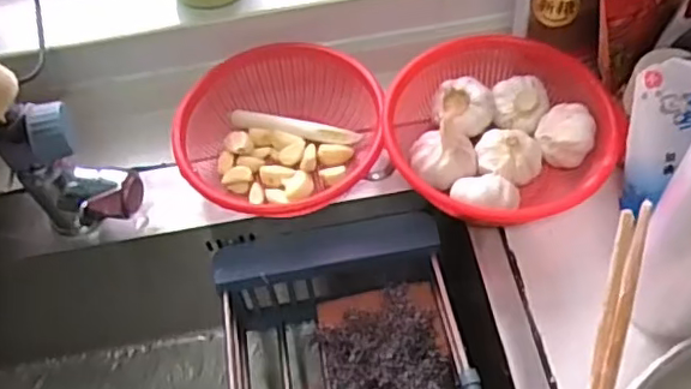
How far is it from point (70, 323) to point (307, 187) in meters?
0.318

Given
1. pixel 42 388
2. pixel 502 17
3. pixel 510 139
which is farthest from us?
pixel 42 388

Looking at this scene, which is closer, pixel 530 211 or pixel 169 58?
pixel 530 211

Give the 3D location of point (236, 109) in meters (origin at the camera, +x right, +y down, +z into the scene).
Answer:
(-0.095, -0.074, 0.613)

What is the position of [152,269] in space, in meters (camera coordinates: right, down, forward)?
(-0.199, 0.077, 0.718)

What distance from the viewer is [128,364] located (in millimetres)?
703

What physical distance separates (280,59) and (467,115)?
17.2 cm

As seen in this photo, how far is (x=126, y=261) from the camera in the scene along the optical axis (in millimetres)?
717

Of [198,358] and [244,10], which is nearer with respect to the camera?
[244,10]

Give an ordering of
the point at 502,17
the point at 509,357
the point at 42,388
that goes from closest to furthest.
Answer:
the point at 509,357
the point at 502,17
the point at 42,388

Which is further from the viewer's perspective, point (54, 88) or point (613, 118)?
point (54, 88)

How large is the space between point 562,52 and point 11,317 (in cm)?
59.1

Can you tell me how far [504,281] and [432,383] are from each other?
0.096 m

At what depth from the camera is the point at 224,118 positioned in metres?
0.611

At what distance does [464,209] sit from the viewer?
518 millimetres

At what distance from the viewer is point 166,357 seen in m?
0.705

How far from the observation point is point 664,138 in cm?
49.6

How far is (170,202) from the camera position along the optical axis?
1.976 ft

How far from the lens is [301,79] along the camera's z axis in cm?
62.2

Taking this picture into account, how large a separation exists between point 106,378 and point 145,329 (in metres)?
0.060

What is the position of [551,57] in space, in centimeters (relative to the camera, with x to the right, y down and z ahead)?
(16.8, -11.2, 57.2)

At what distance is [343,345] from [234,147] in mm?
187

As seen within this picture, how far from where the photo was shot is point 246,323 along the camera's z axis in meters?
0.625
